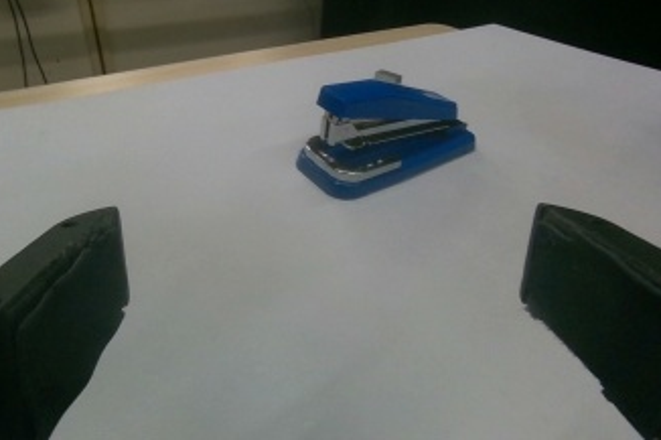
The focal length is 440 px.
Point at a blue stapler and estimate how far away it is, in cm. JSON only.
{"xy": [394, 132], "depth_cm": 29.2}
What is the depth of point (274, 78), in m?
0.428
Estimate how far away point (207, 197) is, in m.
0.267
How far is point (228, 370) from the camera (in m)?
0.175
